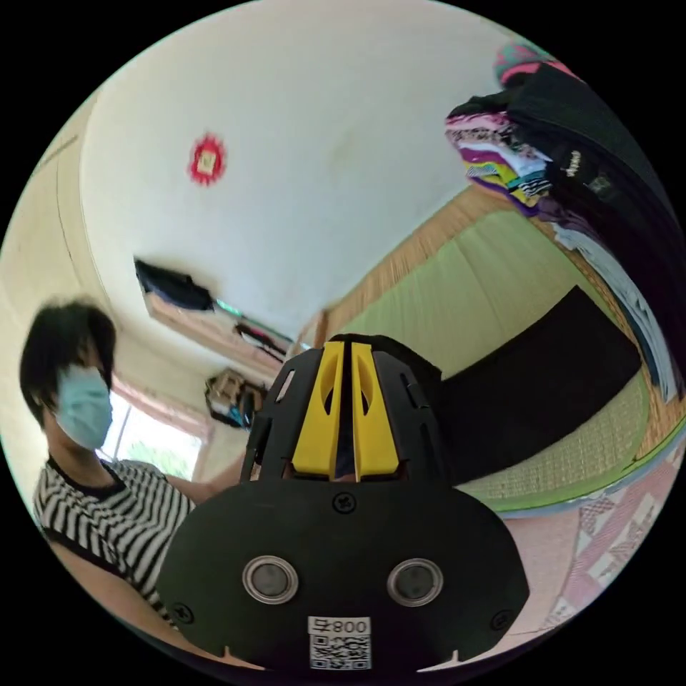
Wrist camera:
**i need the depth for the spot at pixel (257,320)
Report lengths in mm. Reply in plain English.**
In this image, the depth of the spot at pixel (257,320) is roughly 1674 millimeters.

**What is the distance between the camera and the spot at pixel (211,337) (mm)? Reply in plain English.**
The camera is separated from the spot at pixel (211,337) by 2189 millimeters.

**From where this photo was taken, how far away is the spot at pixel (496,491) (mm)? Reply in plain English.**
The image puts the spot at pixel (496,491) at a depth of 226 millimeters.

**Quick check: how far is the spot at pixel (257,320) from the spot at pixel (211,337) (mm)? Reply in plain English.**
The straight-line distance between the spot at pixel (257,320) and the spot at pixel (211,337) is 1033 millimeters.

**In terms of distance from the camera, does the spot at pixel (378,281) exceed the spot at pixel (521,378)? Reply YES or NO.**
YES

**Which of the spot at pixel (191,442) and the spot at pixel (281,219) is the camera farther from? Reply in plain English.**
Between the spot at pixel (191,442) and the spot at pixel (281,219), the more distant from the lens is the spot at pixel (191,442).

